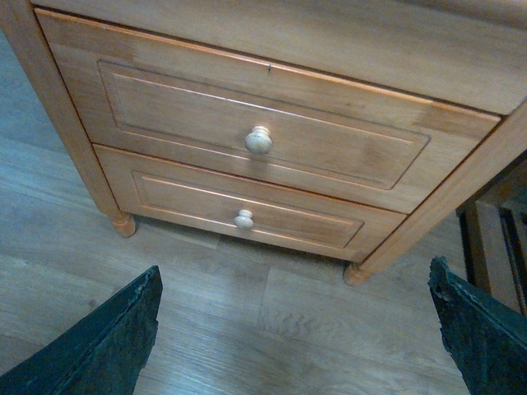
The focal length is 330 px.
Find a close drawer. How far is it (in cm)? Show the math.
Location: (176, 192)
Endpoints: (107, 177), (383, 239)
Apparent size = √((383 − 107)² + (239 − 177)²) = 283 px
True size ≈ 36.6 cm
Distance from the camera = focal length × true size / apparent size = 330 × 36.6 / 283 = 42.7 cm
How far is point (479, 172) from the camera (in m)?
0.305
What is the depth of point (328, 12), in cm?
21.0
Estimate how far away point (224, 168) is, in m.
0.361
